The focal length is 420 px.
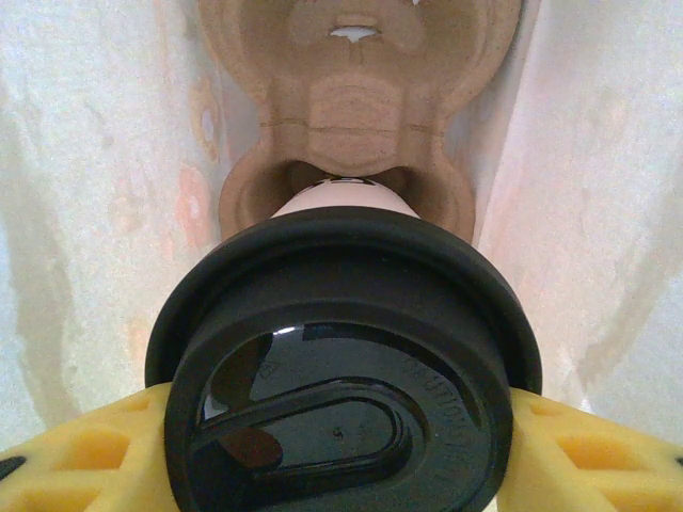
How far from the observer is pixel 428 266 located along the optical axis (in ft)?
0.267

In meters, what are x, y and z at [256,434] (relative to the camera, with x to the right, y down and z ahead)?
(-0.018, 0.036, 0.082)

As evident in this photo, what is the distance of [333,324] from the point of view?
0.071m

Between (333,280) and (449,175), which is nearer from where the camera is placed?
(333,280)

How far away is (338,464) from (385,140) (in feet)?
0.384

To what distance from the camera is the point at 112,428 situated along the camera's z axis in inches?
2.83

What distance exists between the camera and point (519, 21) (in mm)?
144

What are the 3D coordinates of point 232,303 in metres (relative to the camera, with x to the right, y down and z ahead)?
(-0.021, 0.009, 0.076)

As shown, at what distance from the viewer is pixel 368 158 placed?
0.544 feet

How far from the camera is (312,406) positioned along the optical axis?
0.078 meters

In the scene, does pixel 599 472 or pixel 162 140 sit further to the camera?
pixel 162 140

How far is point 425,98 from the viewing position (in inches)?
6.15

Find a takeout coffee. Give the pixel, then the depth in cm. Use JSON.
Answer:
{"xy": [342, 320], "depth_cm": 6.9}

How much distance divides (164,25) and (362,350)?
12.2 centimetres

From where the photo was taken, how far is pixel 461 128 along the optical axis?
0.187 m

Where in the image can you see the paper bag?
(75, 160)

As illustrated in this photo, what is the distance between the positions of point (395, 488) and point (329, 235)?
0.174ft

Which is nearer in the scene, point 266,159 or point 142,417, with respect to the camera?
point 142,417

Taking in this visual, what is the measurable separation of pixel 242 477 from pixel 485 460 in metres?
0.050
